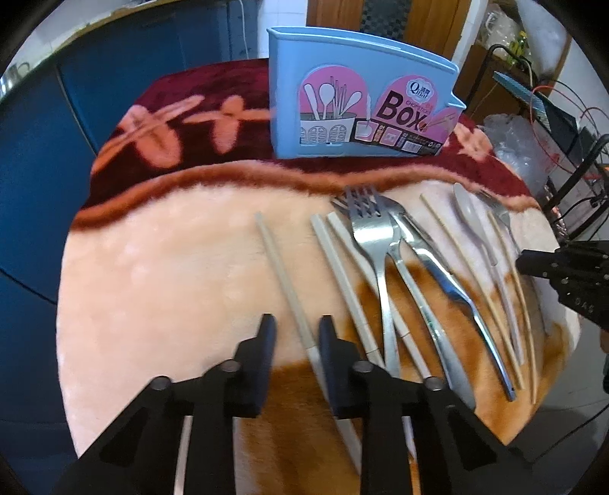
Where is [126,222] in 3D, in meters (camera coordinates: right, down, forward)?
(-0.131, -0.029, 0.142)

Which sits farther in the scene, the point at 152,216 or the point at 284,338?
the point at 152,216

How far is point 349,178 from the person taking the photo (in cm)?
17.4

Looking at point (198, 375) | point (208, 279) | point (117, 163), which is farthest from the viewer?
point (117, 163)

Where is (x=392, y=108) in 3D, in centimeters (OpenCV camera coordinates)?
(7.3, -12.0, 14.6)

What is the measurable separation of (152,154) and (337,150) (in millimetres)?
177

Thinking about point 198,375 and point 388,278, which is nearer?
point 198,375

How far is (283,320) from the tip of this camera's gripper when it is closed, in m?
0.01

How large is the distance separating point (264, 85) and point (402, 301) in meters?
0.30

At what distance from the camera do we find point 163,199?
0.15 m

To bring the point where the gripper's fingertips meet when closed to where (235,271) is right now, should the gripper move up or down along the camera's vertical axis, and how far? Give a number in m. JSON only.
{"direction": "up", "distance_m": 0.029}

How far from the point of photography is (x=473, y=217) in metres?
0.16

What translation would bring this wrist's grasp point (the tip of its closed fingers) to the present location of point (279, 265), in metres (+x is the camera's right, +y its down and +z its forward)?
(-0.011, -0.032, 0.005)

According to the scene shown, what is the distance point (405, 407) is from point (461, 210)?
0.547ft

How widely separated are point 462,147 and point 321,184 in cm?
25.3

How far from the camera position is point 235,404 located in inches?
2.52

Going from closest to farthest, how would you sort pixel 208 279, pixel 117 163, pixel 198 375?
pixel 198 375 → pixel 208 279 → pixel 117 163

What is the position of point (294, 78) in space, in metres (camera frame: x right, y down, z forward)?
(-0.003, -0.119, 0.120)

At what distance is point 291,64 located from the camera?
0.11 m

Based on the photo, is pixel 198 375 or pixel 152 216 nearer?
pixel 198 375

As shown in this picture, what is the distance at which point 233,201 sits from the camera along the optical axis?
0.15 metres

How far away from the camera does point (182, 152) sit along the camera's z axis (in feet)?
0.61

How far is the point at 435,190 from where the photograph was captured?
0.18 m

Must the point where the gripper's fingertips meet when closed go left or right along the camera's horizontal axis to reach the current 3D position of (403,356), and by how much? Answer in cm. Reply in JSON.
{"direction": "right", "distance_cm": 5.9}

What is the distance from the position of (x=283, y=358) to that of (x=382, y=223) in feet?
0.32

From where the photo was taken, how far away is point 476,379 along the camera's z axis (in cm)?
10.9

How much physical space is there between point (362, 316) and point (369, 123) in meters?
0.15
